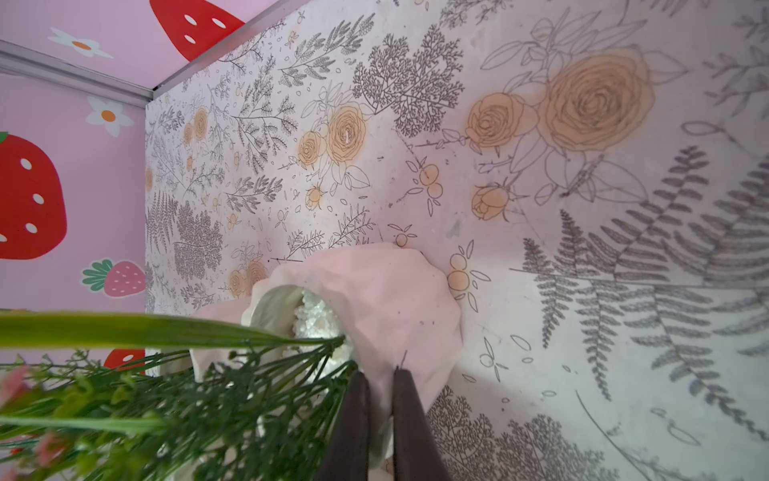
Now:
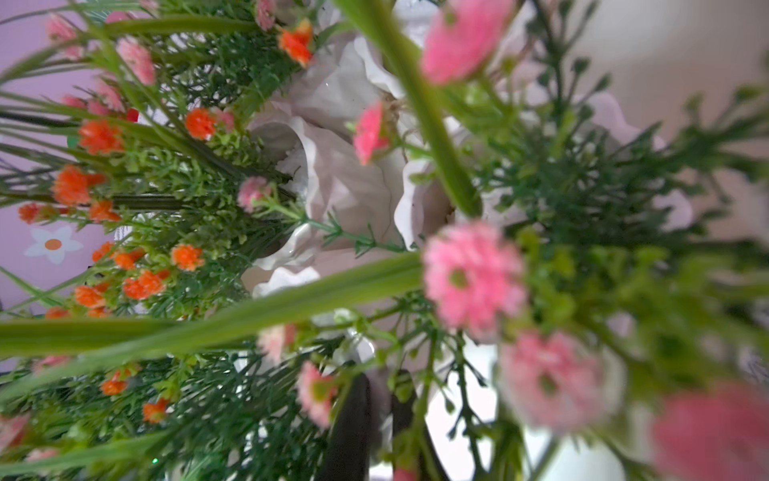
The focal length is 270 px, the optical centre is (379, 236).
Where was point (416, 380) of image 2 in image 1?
moved
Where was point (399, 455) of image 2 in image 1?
moved
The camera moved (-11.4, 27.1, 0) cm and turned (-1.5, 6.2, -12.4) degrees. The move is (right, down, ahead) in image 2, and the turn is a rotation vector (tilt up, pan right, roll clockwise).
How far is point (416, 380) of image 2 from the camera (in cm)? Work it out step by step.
In image 1: it moved, so can't triangulate
Depth ≈ 9.0 cm
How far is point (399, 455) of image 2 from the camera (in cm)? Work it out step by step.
In image 1: it moved, so can't triangulate
Depth ≈ 6.4 cm
